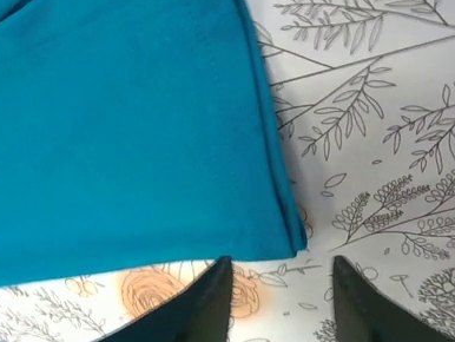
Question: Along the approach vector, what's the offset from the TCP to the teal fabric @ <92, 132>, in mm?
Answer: 56 mm

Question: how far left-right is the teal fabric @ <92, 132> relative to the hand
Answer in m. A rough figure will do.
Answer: Left by 0.07 m

